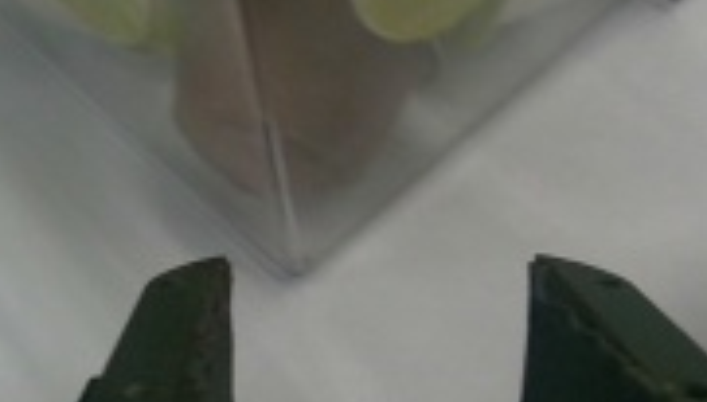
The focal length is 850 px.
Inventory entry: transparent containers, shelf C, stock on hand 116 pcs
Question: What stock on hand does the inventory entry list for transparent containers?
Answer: 116 pcs

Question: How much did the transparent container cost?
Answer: The photo doesn't show a price, so I can't tell what it cost.

Question: Depth reading at the box located at (263, 103)?
Answer: 14.0 cm

Question: distance from pixel (419, 68) to the box located at (263, 103)?
Answer: 4.0 cm

Question: What depth does the camera see pixel (83, 146) at?
Answer: 19.7 cm

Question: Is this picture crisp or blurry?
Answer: Blurry and soft

Question: how far away is pixel (548, 115) from the camera in this shot
Answer: 20.2 cm

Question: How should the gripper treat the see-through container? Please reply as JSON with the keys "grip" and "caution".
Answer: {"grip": "gentle and even on opposite sides", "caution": "avoid squeezing hard, as thin clear walls may flex or crack"}

